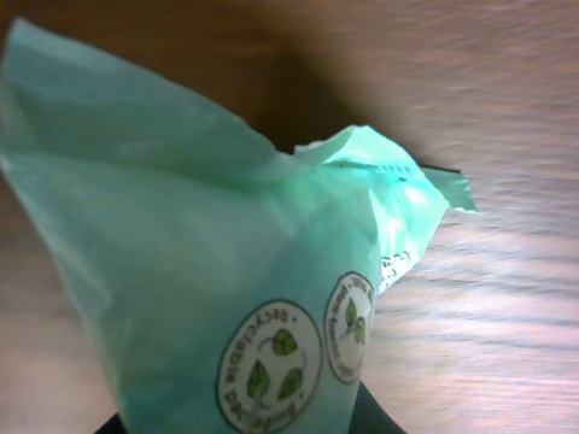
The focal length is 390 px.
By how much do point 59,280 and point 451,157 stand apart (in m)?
0.10

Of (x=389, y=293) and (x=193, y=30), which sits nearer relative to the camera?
(x=193, y=30)

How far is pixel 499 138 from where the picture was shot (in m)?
0.09

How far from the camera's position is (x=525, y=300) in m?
0.11

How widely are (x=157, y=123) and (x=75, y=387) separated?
0.09 meters

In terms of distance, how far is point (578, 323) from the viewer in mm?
114

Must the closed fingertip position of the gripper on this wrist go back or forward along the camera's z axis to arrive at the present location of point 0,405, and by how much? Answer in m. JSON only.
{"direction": "forward", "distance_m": 0.020}

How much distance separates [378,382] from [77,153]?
10.4 cm

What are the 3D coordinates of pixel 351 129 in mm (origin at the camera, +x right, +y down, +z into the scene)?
(12, -17, 79)

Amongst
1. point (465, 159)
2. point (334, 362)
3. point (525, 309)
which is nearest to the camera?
point (334, 362)

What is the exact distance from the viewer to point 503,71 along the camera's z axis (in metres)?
0.08

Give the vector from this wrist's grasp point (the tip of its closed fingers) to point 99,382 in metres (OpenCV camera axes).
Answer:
(-0.047, 0.016, 0.018)

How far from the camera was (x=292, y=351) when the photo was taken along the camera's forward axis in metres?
0.06

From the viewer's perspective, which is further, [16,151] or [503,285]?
[503,285]

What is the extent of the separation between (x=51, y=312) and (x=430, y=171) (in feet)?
0.33

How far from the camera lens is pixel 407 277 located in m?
0.10

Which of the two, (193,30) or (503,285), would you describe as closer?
(193,30)

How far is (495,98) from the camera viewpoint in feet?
0.27

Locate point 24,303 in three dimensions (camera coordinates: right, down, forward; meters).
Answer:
(-0.070, 0.023, 0.096)

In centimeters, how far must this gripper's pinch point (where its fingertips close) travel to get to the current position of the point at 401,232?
4.7

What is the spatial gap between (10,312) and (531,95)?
0.435 feet

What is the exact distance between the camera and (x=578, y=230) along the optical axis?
9.9cm

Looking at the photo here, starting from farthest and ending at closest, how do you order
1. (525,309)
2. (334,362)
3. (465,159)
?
(525,309) → (465,159) → (334,362)

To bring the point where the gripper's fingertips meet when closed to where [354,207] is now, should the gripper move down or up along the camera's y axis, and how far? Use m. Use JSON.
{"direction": "up", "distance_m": 0.036}

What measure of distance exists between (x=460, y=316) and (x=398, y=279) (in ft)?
0.07

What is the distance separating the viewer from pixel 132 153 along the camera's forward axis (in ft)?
0.23

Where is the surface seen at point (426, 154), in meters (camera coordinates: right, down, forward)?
(0.028, -0.013, 0.086)
